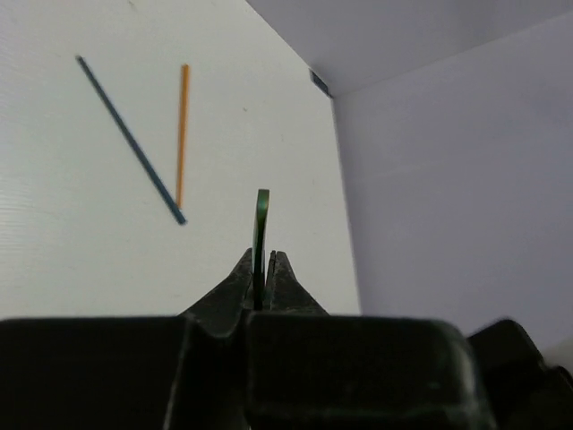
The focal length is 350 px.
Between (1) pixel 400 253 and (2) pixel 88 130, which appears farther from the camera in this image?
(1) pixel 400 253

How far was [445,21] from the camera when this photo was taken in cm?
70.8

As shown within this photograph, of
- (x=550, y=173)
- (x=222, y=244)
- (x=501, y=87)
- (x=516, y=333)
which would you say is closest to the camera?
(x=516, y=333)

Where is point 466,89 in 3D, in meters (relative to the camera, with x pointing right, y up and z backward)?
(0.428, 0.297, -0.800)

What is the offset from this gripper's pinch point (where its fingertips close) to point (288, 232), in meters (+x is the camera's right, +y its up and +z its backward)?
(0.020, -0.006, -0.419)

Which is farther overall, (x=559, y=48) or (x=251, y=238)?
(x=559, y=48)

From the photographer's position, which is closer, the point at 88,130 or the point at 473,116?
the point at 88,130

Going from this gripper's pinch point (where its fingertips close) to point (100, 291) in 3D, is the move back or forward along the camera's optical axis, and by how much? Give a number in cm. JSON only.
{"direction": "forward", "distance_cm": 14.7}

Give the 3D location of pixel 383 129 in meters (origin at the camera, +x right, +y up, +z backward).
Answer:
(0.265, 0.227, -0.895)

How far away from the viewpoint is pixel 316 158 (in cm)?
70.5

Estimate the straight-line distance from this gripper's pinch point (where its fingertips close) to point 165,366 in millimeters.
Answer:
114

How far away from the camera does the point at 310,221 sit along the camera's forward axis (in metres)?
0.636

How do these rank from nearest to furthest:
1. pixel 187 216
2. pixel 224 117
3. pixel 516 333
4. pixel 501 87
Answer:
pixel 516 333, pixel 187 216, pixel 224 117, pixel 501 87

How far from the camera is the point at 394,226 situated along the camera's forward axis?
2.805ft

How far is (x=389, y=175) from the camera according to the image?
2.870 ft

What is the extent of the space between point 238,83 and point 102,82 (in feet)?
0.750

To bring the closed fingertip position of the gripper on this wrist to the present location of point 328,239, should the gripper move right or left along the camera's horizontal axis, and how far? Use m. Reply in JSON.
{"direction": "right", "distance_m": 0.100}

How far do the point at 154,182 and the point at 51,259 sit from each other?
0.125 metres

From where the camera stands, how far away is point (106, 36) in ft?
1.126

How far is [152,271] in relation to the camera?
34.3 centimetres

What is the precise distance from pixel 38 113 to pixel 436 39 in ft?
2.566

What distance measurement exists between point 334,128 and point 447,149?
0.265 metres

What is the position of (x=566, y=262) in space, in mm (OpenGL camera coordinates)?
(554, -84, -673)

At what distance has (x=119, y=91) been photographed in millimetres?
345

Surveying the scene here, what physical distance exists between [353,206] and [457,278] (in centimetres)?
29.6

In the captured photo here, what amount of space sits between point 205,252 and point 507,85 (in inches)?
29.61

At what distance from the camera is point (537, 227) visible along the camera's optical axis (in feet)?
2.302
